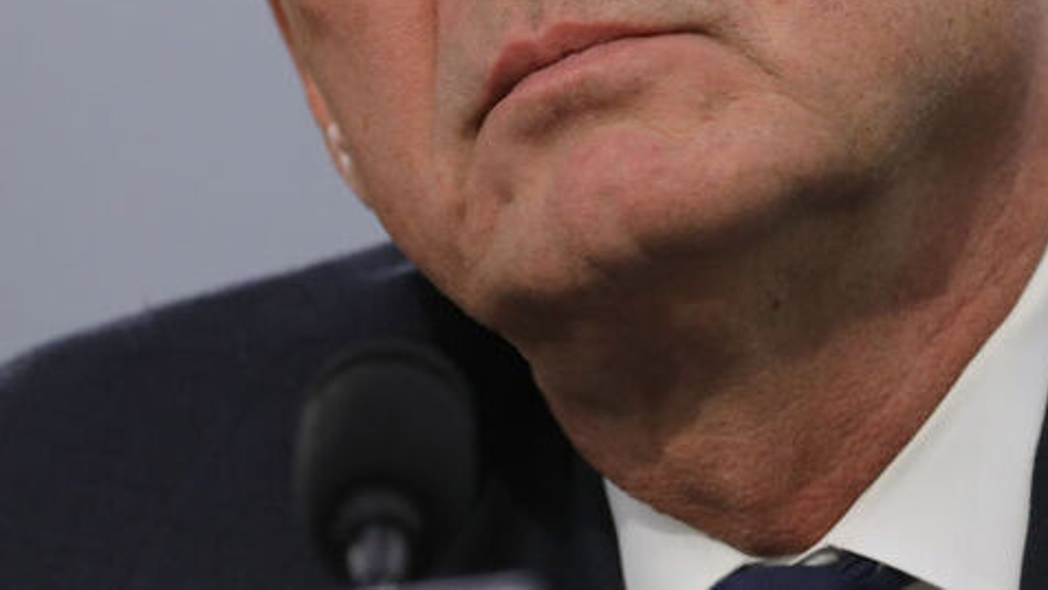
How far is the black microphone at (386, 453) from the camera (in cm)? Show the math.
Edge pixels: (377, 345), (377, 589)
True size across the view ≈ 4.8 cm
Size in pixels = 589 - 345 = 244 px
Focal length ≈ 12990 px
Depth = focal length × true size / size in pixels = 12990 × 4.8 / 244 = 255.5 cm
